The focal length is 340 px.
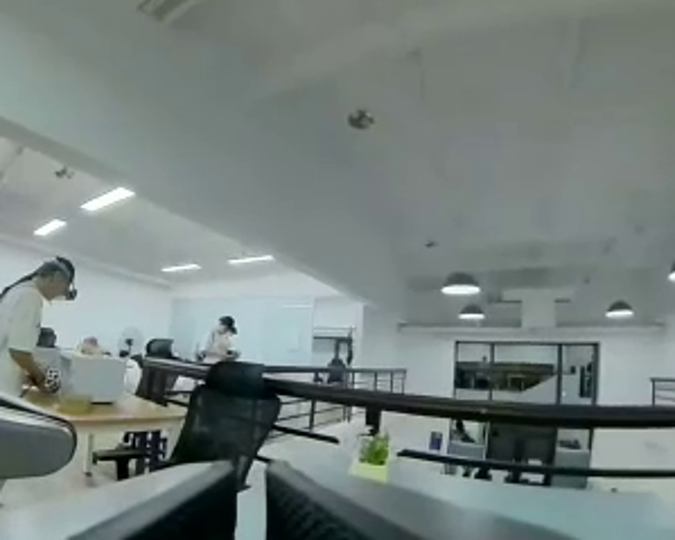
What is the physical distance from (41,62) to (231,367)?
2.034 meters

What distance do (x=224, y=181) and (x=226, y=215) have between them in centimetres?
28.4

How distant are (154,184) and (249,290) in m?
4.137

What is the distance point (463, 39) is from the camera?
2459mm

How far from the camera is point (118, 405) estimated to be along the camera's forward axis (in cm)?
145.9

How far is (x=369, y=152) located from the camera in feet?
12.222

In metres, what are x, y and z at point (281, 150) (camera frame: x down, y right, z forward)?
(-1.209, -0.532, 3.295)

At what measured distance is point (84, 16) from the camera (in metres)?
1.482

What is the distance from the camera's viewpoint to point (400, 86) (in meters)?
2.934

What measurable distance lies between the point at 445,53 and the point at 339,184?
6.483 ft

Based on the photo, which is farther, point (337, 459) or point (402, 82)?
point (402, 82)

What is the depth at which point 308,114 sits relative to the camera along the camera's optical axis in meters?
3.257

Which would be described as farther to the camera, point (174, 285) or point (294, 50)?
point (174, 285)

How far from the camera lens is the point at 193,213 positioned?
2367 millimetres

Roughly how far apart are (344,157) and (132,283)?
4.474 m

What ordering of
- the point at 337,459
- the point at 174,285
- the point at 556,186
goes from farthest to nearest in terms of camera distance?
1. the point at 174,285
2. the point at 556,186
3. the point at 337,459

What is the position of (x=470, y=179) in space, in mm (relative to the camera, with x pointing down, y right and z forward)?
(-1061, 1590, 4017)

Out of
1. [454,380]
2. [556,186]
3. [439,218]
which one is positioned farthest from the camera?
[454,380]

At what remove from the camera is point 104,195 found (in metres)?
3.472

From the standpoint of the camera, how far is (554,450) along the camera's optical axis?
5960 mm

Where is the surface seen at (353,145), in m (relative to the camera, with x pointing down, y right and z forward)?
(-1.343, 0.199, 3.653)

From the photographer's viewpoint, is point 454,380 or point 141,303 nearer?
point 141,303

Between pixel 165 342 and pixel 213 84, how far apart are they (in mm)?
2298
